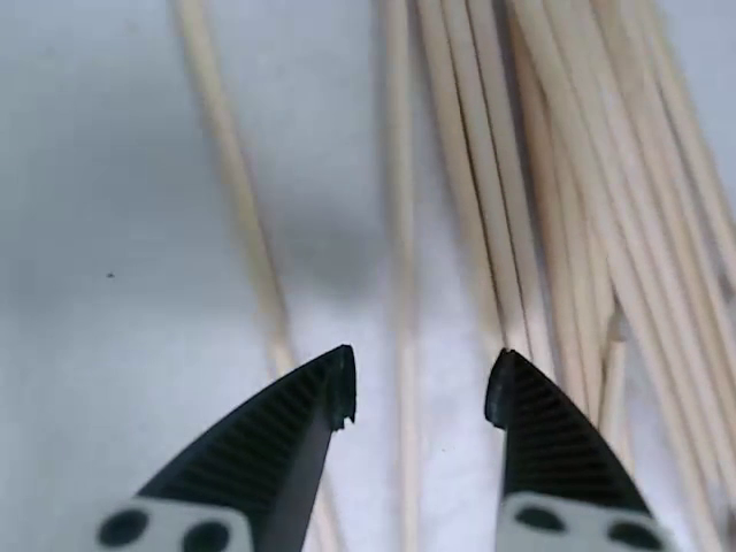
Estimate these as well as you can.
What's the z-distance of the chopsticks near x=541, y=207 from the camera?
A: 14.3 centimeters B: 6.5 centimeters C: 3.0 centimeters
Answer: A
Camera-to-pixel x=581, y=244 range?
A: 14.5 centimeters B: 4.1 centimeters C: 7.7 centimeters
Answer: A
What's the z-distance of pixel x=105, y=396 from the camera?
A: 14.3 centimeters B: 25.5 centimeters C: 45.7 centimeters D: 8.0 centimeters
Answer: A
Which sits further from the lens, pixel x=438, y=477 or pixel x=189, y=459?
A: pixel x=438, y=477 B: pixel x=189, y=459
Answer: A
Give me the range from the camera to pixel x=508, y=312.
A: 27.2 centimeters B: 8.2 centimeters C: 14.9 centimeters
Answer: C
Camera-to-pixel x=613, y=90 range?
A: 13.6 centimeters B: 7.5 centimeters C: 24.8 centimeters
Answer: A
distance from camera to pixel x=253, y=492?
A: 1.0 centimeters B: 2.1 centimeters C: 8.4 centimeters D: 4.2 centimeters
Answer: C
